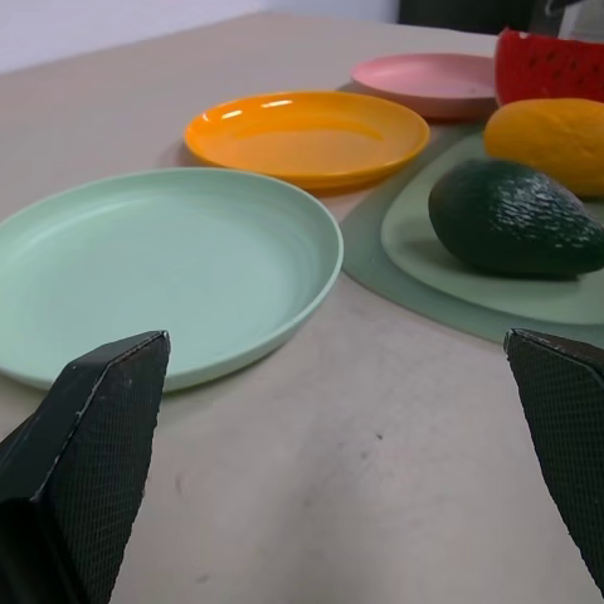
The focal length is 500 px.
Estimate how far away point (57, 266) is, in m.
0.269
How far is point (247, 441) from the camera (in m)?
0.182
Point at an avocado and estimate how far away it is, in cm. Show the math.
Pixel: (501, 214)
Endpoints: (429, 207), (603, 229)
Size in the image = sqrt((603 - 429)^2 + (229 - 207)^2) = 175 px
Actual size: about 8.2 cm
Distance = focal length * actual size / size in the image = 500 * 8.2 / 175 = 23.4 cm
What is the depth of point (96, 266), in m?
0.270
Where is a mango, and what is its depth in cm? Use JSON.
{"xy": [597, 147], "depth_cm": 28.3}
